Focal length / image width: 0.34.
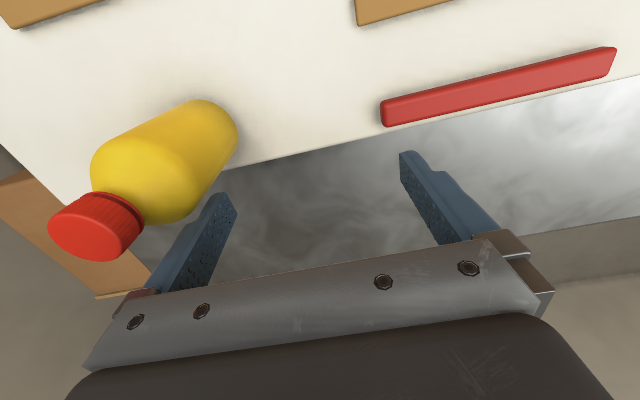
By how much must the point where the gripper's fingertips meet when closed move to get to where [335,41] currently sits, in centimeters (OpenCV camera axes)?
(1.6, -10.1, 1.2)

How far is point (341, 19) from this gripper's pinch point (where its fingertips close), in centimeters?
11.3

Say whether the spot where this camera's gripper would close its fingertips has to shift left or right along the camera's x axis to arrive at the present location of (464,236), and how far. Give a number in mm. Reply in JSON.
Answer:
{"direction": "right", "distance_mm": 55}

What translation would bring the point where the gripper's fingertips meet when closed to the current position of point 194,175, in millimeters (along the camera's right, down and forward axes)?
(-62, -4, -28)

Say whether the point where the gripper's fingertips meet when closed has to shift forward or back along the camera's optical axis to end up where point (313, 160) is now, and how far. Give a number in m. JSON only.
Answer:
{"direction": "forward", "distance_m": 0.076}

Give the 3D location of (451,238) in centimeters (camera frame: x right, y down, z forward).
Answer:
(4.9, 1.4, 8.9)

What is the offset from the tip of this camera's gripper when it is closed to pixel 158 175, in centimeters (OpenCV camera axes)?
(-7.1, -0.2, -4.2)

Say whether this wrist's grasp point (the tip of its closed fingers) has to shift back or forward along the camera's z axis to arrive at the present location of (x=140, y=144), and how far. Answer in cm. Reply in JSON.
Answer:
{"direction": "back", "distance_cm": 4.2}

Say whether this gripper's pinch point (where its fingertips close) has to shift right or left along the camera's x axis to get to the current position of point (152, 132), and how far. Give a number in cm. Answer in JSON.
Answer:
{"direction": "left", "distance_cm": 8.0}

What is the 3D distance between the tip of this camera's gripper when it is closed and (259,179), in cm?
10.4

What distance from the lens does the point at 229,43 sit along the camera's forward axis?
0.543 ft

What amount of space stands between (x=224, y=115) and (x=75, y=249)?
0.405 ft

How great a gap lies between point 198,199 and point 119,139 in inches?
1.74

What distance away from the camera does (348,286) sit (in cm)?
6.2

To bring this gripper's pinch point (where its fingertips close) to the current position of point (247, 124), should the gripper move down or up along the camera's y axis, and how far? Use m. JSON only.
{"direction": "up", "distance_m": 0.053}

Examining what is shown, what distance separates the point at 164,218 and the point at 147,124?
0.053 metres

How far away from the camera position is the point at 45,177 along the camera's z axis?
0.727 ft

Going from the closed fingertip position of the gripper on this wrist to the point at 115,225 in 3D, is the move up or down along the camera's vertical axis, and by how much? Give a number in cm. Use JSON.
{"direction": "down", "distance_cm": 1.9}

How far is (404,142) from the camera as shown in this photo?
22.1 centimetres

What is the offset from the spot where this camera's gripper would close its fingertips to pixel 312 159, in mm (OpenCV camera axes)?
(-2, -30, 75)
